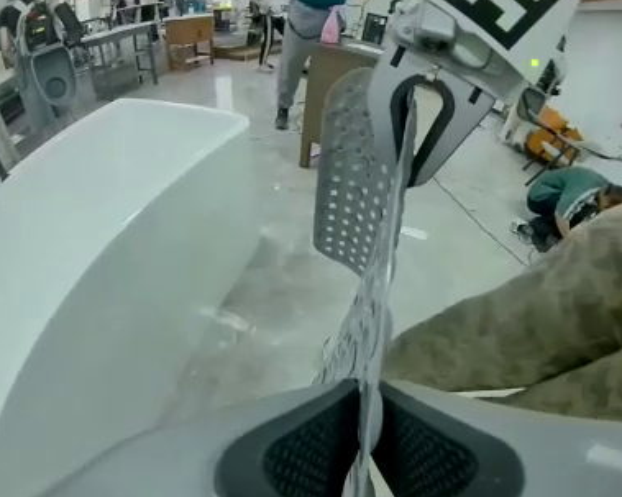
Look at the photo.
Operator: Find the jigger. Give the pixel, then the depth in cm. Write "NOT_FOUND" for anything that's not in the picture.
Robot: NOT_FOUND
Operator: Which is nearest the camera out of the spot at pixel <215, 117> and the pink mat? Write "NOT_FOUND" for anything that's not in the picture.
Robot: NOT_FOUND
